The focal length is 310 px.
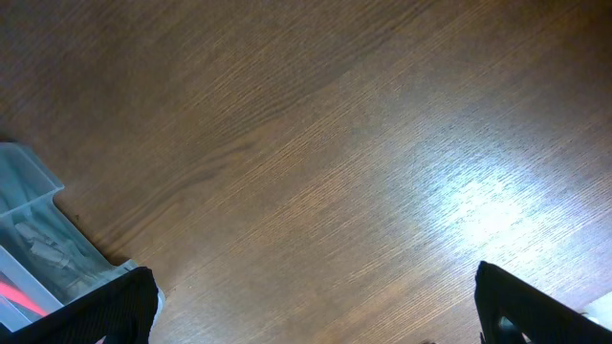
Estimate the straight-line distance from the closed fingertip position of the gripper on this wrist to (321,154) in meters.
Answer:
0.235

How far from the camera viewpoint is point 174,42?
301 millimetres

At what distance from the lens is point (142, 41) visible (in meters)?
0.301

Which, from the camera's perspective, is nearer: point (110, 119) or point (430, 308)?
point (110, 119)

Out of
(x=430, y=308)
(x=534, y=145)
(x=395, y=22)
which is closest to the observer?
(x=395, y=22)

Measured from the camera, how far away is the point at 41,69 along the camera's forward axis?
308mm

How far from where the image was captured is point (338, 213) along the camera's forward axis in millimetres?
338

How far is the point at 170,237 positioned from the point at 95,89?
173 millimetres

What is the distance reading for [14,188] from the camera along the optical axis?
0.321 m

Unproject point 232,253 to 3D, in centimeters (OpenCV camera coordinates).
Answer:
(-8.0, 9.4, 35.1)

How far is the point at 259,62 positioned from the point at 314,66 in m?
0.053

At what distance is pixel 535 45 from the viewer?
29.5 cm

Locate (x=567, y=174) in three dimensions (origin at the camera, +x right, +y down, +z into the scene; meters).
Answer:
(0.279, 0.004, 0.324)

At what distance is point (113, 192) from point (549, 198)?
0.472 metres

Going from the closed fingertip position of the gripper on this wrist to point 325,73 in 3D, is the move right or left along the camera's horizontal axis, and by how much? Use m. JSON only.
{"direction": "right", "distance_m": 0.022}

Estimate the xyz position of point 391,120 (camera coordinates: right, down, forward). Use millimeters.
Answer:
(89, -51, 314)

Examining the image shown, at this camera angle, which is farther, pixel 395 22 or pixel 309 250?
pixel 309 250

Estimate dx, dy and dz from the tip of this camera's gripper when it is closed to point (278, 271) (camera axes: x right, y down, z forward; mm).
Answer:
(-28, 81, 261)

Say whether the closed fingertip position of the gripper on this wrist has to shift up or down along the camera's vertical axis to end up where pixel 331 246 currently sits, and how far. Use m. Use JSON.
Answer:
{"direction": "down", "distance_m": 0.049}

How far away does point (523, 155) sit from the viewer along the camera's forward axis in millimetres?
320

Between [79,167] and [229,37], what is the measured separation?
21.3cm

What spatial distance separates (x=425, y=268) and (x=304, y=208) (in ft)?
0.508

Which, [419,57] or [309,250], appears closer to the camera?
[419,57]

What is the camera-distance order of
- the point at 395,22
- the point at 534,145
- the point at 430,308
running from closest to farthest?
the point at 395,22 < the point at 534,145 < the point at 430,308

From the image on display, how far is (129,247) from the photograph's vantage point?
0.352 metres

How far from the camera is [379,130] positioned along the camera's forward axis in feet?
1.038

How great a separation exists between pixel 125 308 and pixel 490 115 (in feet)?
1.122
